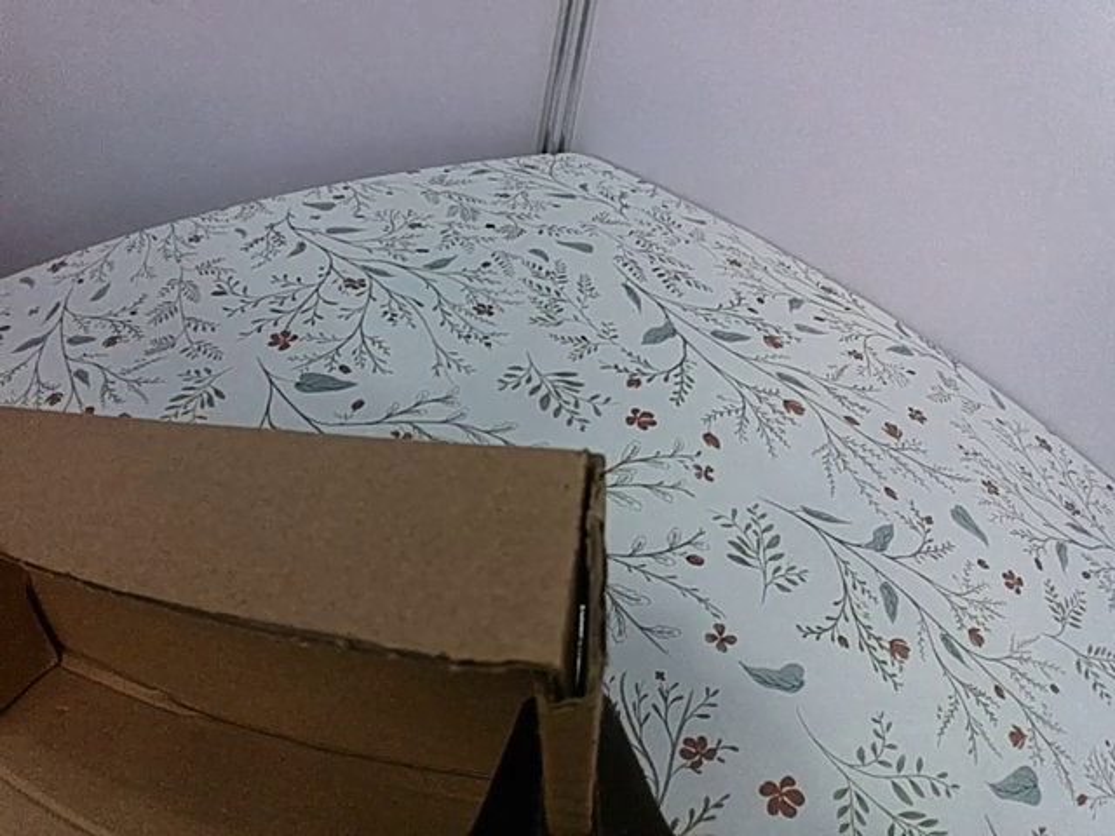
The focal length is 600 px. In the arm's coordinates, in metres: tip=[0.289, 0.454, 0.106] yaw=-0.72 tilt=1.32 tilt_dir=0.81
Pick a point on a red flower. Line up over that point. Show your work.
Red flower: pixel (784, 796)
Spot straight below the gripper: (566, 720)
Offset right in the picture ≈ 0.092 m
Offset up in the picture ≈ 0.006 m, ignoring height (the point only appears below the landing spot because of the viewpoint)
Picture right, in the arm's axes = (cos(yaw), sin(yaw)) = (cos(-0.72), sin(-0.72)) = (0.752, -0.659)
Picture up, in the arm's axes = (-sin(yaw), cos(yaw)) = (0.659, 0.752)
Move = offset right * picture right + offset up * picture up = 0.092 * (0.752, -0.659) + 0.006 * (0.659, 0.752) = (0.073, -0.056) m
Target = tip + move = (0.289, 0.454) + (0.073, -0.056) = (0.362, 0.398) m
Distance to move = sqrt(0.073^2 + (-0.056)^2) = 0.092 m
Lined up before the move (within 0.02 m)? 0.092 >= 0.02, so no
